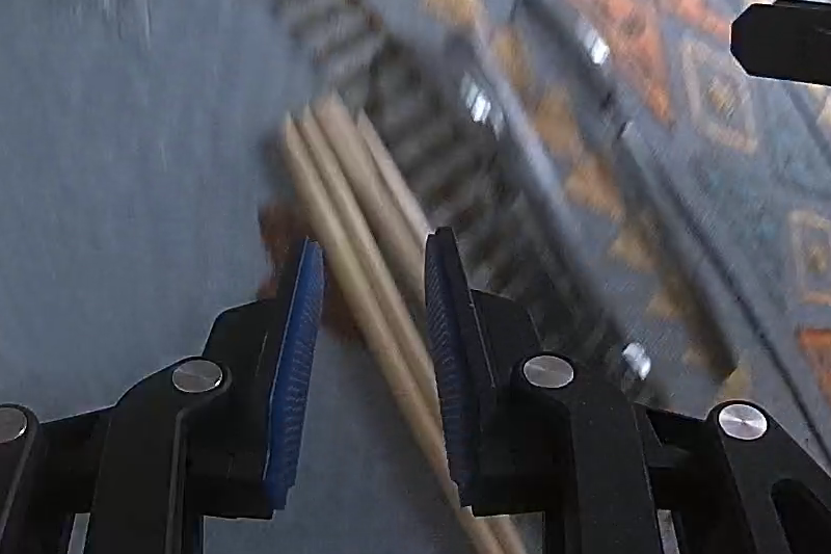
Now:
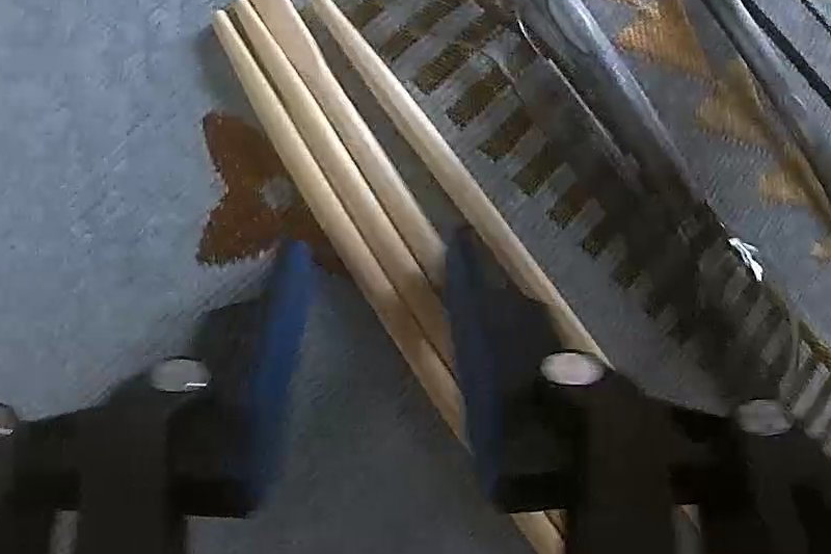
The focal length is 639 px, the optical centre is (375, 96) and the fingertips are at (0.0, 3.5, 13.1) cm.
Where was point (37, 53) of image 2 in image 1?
[110, 117]
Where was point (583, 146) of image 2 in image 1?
[534, 263]
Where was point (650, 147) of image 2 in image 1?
[580, 269]
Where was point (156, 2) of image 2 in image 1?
[223, 97]
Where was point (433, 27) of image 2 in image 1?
[436, 161]
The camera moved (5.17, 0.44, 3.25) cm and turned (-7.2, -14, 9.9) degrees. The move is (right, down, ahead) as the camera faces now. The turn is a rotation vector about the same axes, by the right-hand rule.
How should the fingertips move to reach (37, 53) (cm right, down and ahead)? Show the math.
Same point in image 1: (110, 117)
Lens distortion: too large to triangulate
Depth ≈ 13.7 cm
Right of the camera ≈ -8.0 cm
Down from the camera ≈ -1.0 cm
Offset = (right, down, depth) − fingertips = (-8.0, -1.0, 13.7) − (0.0, 3.5, 13.1) = (-8.0, -4.5, 0.6) cm
Between the fingers? no
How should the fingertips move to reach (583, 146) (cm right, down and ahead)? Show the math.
Same point in image 1: (534, 263)
Lens distortion: small
Corrected for the turn = (534, 263) rotated by (7.2, 14, -9.9) degrees = (730, 146)
Disparity in x = 730 − 583 = 147 px
Pixels from centre = 730 − 375 = 355 px
Depth = (focal length × move right − pixels from centre × move ahead) / disparity = (639 × 5.17 − 355 × 3.25) / 147 = (3303.63 − 1153.75) / 147 = 2149.88 / 147 = 14.6 cm
Right of the camera ≈ 4.9 cm
Down from the camera ≈ 1.2 cm
Offset = (right, down, depth) − fingertips = (4.9, 1.2, 14.6) − (0.0, 3.5, 13.1) = (4.9, -2.3, 1.5) cm
Between the fingers? no
